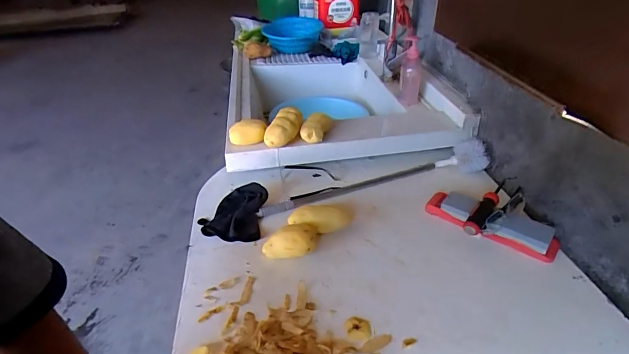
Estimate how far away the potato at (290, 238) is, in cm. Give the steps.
Opposite edges: (263, 244), (319, 238)
Physical size: about 10.5 cm
Apparent size = sqrt((319 - 263)^2 + (244 - 238)^2) = 56 px
Focal length: about 380 px
Depth = focal length * physical size / apparent size = 380 * 10.5 / 56 = 71.2 cm
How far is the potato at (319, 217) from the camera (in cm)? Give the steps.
Opposite edges: (287, 219), (352, 219)
Physical size: about 13.0 cm
Apparent size = 352 - 287 = 65 px
Depth = focal length * physical size / apparent size = 380 * 13.0 / 65 = 76.0 cm
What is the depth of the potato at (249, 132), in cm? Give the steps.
Opposite edges: (228, 132), (264, 132)
Physical size: about 8.8 cm
Apparent size = 264 - 228 = 36 px
Depth = focal length * physical size / apparent size = 380 * 8.8 / 36 = 92.9 cm
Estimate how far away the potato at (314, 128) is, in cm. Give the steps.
Opposite edges: (325, 114), (305, 141)
Physical size: about 8.1 cm
Apparent size = sqrt((325 - 305)^2 + (141 - 114)^2) = 34 px
Depth = focal length * physical size / apparent size = 380 * 8.1 / 34 = 90.5 cm
